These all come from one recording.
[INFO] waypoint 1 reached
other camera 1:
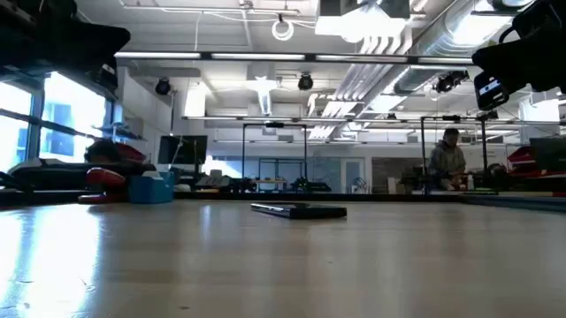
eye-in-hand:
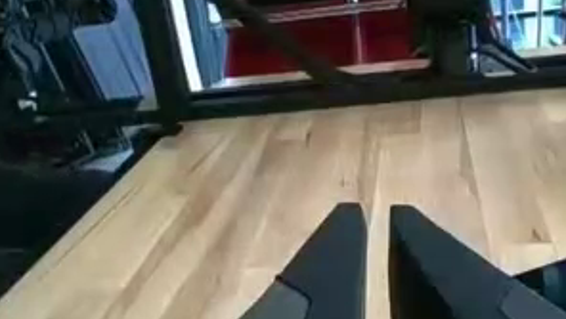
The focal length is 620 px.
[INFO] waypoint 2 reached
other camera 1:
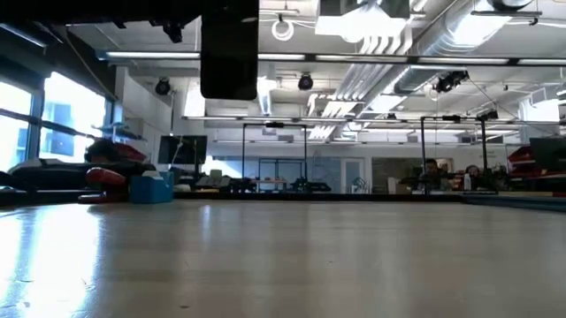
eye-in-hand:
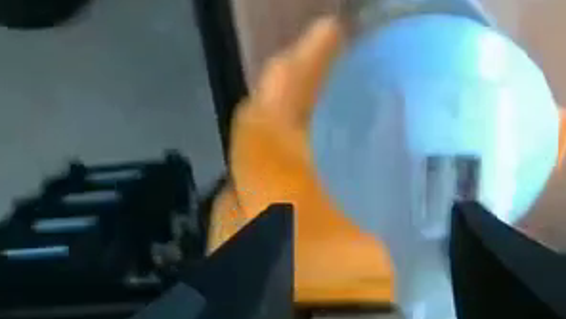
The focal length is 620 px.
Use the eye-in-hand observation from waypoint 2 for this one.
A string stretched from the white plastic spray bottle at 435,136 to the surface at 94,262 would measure 330 millimetres.
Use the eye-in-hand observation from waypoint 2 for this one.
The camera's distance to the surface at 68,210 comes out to 485 millimetres.
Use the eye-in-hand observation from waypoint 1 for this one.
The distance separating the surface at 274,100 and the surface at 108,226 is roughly 301 millimetres.
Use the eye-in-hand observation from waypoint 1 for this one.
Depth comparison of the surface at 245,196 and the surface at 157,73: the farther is the surface at 157,73.
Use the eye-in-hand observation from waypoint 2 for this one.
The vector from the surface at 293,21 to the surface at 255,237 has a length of 238 millimetres.
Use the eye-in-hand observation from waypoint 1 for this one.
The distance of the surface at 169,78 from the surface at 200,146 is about 130 millimetres.
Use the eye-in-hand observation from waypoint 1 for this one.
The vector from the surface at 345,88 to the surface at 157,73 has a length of 241 millimetres.
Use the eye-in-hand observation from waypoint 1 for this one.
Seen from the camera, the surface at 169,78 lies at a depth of 810 millimetres.
